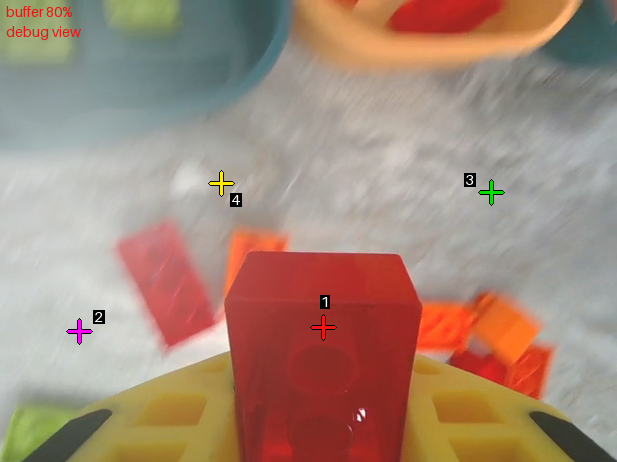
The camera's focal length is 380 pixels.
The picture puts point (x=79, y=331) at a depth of 0.21 m.
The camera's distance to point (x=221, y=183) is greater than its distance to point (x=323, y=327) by 0.16 m.
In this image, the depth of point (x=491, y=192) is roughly 0.27 m.
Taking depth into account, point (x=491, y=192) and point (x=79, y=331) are 0.28 m apart.
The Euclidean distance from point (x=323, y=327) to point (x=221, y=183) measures 0.17 m.
